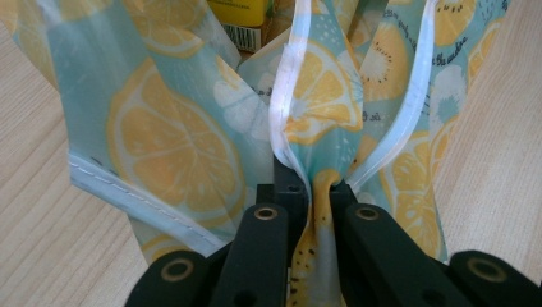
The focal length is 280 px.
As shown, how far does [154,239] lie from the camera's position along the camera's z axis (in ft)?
0.316

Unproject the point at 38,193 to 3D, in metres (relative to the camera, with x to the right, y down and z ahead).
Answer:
(-0.121, 0.021, 0.143)

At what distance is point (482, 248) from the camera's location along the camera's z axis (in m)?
0.139

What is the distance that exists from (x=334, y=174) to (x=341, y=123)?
0.017m

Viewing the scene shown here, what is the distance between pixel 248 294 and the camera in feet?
0.163

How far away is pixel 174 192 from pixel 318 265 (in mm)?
50

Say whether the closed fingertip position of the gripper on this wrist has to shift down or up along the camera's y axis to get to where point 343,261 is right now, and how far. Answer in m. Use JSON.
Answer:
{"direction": "down", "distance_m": 0.022}

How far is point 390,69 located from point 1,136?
20.2cm

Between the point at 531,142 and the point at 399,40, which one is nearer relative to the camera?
the point at 399,40

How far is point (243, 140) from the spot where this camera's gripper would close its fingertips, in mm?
25

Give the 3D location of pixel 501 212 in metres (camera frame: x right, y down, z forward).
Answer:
(0.121, 0.031, 0.144)

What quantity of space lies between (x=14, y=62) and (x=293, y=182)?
19.4 cm

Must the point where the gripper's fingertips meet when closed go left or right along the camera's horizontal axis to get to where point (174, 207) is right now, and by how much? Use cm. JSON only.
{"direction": "left", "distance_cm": 4.1}

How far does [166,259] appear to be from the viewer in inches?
2.38

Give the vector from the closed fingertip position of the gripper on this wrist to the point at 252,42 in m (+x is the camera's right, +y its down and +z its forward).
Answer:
(-0.021, -0.072, 0.048)

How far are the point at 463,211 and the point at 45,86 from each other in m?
0.246

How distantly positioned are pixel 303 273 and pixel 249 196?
35 mm

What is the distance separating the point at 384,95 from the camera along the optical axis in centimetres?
10.4

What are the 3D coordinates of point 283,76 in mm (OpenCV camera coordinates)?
(4, -26, 93)

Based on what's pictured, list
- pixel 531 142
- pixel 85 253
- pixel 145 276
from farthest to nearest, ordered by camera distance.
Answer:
pixel 531 142 → pixel 85 253 → pixel 145 276

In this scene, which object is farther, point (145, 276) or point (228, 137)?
point (228, 137)

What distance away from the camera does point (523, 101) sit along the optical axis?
163 mm

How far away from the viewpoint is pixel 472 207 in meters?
0.145

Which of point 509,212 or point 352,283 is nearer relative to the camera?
point 352,283

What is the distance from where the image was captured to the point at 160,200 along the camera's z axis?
0.289 ft

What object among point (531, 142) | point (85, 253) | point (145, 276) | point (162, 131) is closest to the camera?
point (145, 276)

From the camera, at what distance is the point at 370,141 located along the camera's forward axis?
0.324 feet
